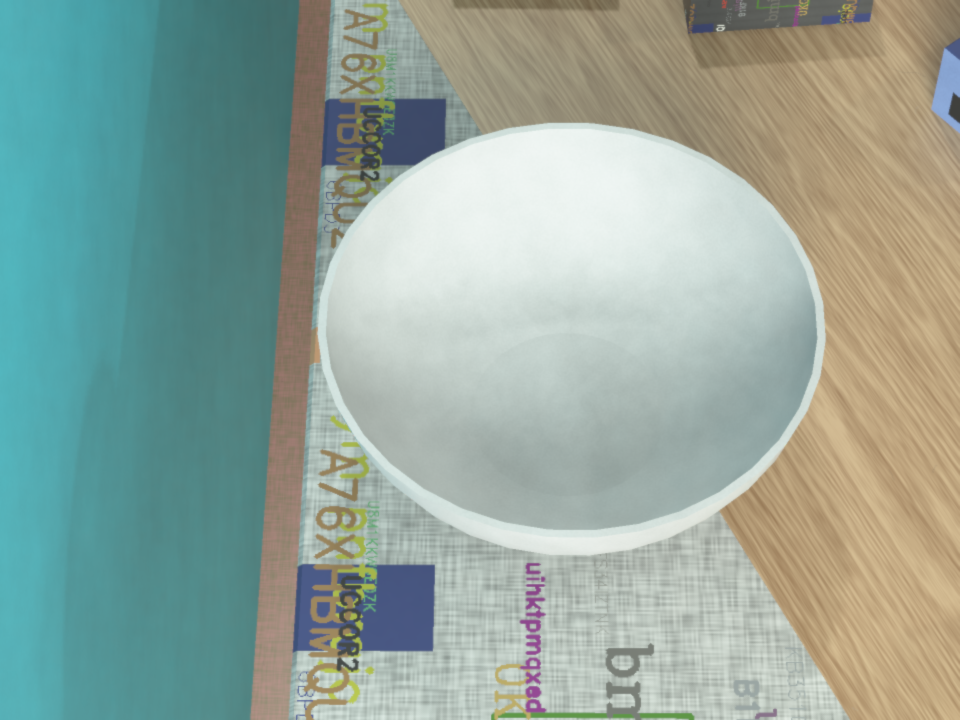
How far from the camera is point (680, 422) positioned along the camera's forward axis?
965 millimetres

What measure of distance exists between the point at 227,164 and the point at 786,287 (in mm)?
595

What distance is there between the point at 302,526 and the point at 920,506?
0.236m

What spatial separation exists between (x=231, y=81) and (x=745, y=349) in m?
0.606

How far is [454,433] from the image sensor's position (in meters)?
0.963

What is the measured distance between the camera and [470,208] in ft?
3.216

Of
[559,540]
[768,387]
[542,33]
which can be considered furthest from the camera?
[542,33]

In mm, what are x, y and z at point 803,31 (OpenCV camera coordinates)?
(141, -143, 1085)

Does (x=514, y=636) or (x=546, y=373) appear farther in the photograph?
(x=546, y=373)

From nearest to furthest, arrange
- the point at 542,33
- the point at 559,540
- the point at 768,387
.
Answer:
the point at 559,540 → the point at 768,387 → the point at 542,33

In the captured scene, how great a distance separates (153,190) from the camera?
46.04 inches

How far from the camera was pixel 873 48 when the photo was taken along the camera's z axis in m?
1.079

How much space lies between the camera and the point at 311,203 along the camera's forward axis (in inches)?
72.51

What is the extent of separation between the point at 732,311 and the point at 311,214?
0.900 meters

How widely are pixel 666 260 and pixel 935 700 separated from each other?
0.670 ft

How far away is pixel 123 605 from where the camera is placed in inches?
42.65

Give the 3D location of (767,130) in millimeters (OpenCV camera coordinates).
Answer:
(122, -97, 1054)

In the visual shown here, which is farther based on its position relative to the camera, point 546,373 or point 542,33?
point 542,33

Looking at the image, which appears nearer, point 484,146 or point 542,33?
point 484,146

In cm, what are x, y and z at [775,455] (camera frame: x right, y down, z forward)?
(10.5, 3.4, 88.3)

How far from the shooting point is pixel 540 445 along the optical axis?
961mm

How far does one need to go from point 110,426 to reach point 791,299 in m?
0.298

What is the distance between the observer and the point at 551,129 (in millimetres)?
968
